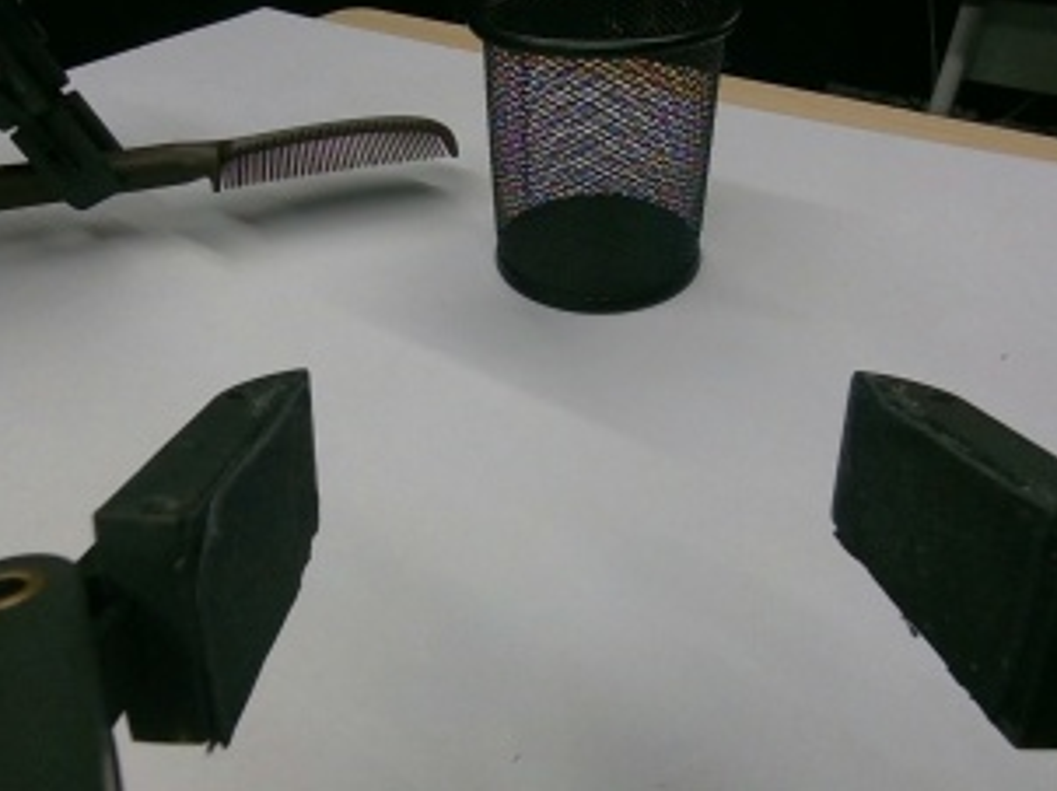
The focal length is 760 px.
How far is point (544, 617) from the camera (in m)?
0.19
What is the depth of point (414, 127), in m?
0.34
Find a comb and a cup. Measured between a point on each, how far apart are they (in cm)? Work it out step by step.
Comb: at (369, 141), depth ≈ 33.6 cm
Cup: at (600, 222), depth ≈ 26.4 cm
Gap across the image ≈ 10.6 cm
Depth gap = 33.6 − 26.4 = 7.2 cm
Distance = √(gap across the image² + depth gap²) = √(10.6² + 7.2²) = 12.8 cm
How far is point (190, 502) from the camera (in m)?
0.06
